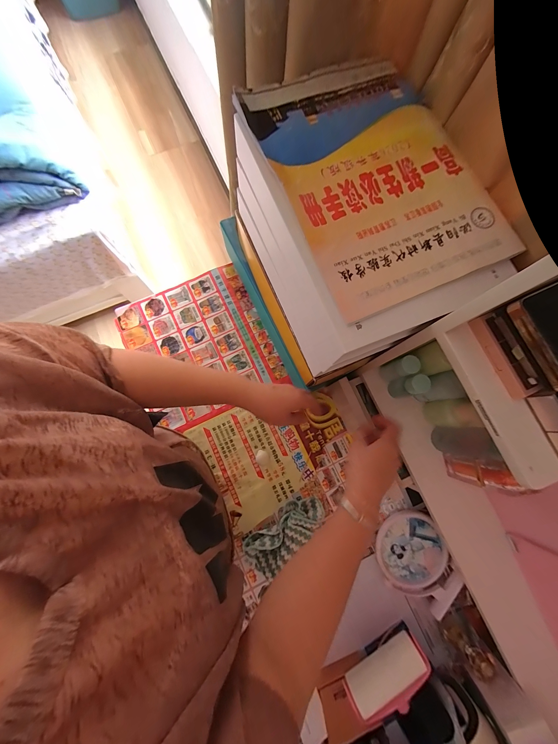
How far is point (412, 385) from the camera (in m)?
0.39
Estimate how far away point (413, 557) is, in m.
0.44
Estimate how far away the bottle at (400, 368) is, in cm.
40.1
